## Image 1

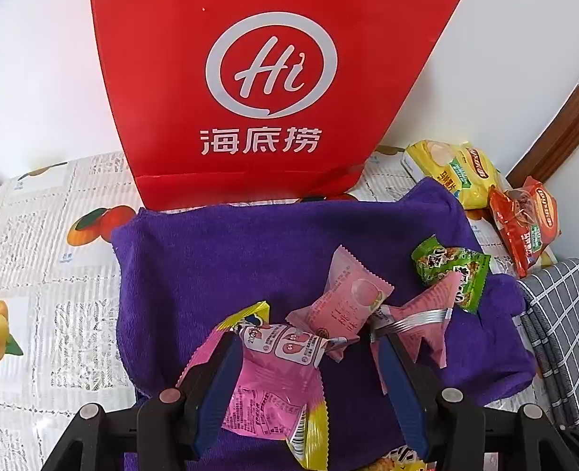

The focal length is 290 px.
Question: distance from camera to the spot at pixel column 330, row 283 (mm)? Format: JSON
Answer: {"answer_mm": 218}

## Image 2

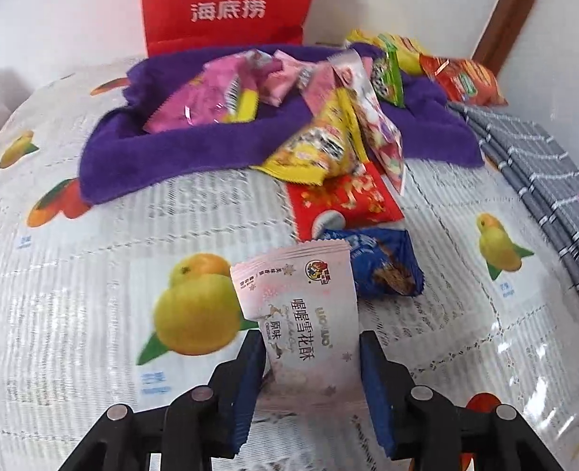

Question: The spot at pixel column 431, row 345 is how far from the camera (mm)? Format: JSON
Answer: {"answer_mm": 150}

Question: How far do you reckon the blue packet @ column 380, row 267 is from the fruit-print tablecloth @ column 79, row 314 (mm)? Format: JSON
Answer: {"answer_mm": 187}

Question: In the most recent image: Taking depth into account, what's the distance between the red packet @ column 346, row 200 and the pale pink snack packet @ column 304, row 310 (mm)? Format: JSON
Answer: {"answer_mm": 101}

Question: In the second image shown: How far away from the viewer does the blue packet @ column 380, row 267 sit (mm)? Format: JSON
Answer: {"answer_mm": 163}

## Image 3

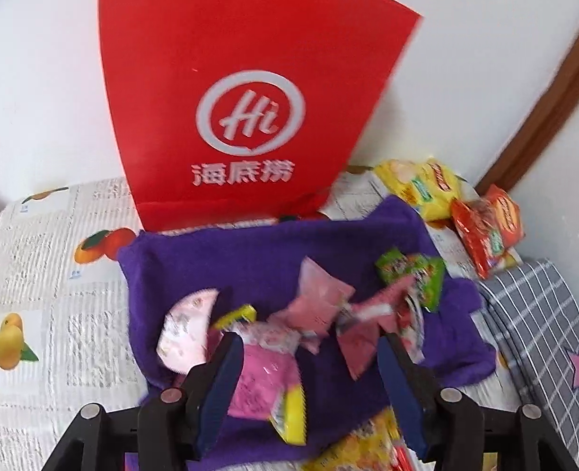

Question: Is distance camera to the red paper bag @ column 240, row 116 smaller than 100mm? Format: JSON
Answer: {"answer": false}

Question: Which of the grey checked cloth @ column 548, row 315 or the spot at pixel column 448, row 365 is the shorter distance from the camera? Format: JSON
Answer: {"answer": "spot at pixel column 448, row 365"}

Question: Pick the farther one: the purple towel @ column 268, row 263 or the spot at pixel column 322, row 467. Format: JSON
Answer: {"answer": "purple towel @ column 268, row 263"}

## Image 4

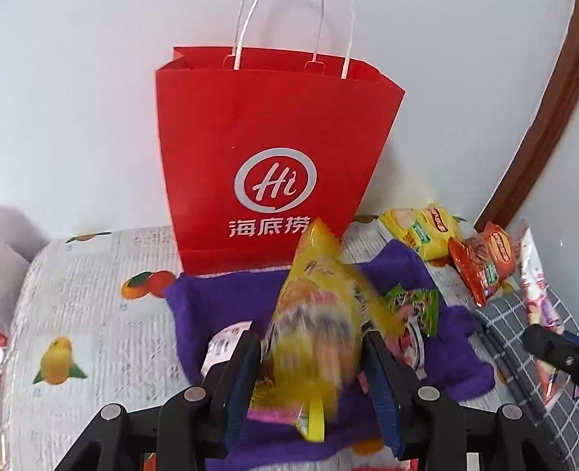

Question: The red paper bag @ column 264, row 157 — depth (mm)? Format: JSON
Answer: {"answer_mm": 269}

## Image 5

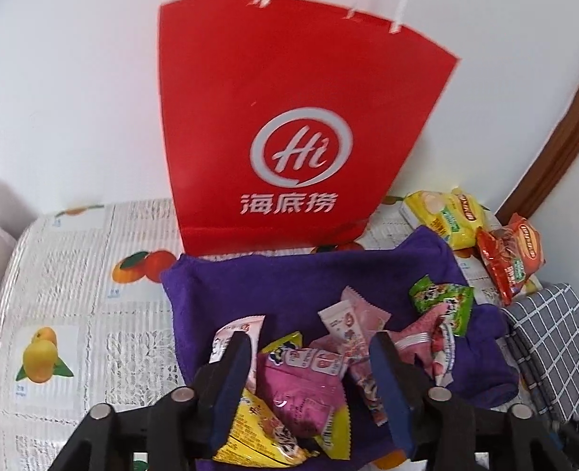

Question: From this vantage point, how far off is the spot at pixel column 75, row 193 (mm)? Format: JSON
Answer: {"answer_mm": 338}

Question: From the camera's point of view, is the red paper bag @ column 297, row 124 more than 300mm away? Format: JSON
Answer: {"answer": false}

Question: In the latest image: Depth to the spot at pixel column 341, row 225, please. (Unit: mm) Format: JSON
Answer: {"answer_mm": 339}

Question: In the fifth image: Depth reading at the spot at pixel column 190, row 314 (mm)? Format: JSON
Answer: {"answer_mm": 246}

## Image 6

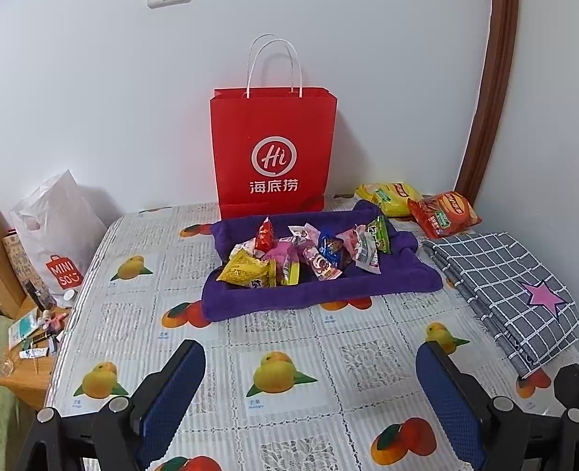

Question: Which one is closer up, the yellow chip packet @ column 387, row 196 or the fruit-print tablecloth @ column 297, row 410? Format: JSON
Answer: {"answer": "fruit-print tablecloth"}

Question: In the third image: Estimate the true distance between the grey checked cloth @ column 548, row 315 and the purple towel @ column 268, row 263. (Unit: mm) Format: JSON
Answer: {"answer_mm": 447}

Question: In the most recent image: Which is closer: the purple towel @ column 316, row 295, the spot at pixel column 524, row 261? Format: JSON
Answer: {"answer": "purple towel @ column 316, row 295"}

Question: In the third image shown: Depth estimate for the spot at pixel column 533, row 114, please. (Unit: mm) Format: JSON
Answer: {"answer_mm": 410}

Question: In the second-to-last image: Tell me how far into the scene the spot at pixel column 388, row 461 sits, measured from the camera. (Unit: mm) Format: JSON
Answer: {"answer_mm": 196}

